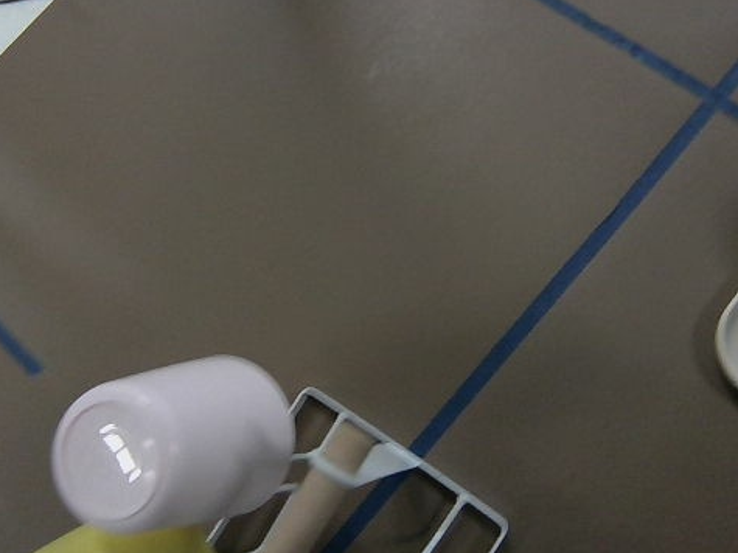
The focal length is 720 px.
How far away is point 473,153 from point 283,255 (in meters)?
0.13

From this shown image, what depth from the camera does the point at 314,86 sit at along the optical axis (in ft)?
1.53

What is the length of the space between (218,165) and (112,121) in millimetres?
85

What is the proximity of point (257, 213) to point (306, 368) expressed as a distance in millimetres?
103

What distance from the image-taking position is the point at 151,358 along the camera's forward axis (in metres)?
0.44

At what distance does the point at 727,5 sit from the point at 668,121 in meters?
0.09

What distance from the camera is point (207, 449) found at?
0.930 feet

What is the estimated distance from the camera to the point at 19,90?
500 millimetres

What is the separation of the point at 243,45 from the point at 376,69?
0.10 metres

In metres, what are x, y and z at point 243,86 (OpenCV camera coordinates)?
(-0.084, -0.127, 0.474)

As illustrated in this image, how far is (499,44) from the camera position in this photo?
45.3cm

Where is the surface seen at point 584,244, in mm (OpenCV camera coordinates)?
(125, -19, 418)

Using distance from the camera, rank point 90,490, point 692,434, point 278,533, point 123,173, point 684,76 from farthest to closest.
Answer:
1. point 123,173
2. point 684,76
3. point 692,434
4. point 90,490
5. point 278,533

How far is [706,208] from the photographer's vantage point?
412mm

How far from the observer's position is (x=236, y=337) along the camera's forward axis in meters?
0.44

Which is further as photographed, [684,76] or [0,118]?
[0,118]

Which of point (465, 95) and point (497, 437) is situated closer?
point (497, 437)

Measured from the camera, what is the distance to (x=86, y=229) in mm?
468

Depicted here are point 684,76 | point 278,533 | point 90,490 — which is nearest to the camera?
point 278,533

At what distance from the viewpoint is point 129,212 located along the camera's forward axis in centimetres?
46.6

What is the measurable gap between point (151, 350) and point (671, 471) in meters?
0.30

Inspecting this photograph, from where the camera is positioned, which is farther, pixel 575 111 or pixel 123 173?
pixel 123 173

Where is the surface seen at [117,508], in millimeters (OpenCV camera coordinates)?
(-91, 84, 264)
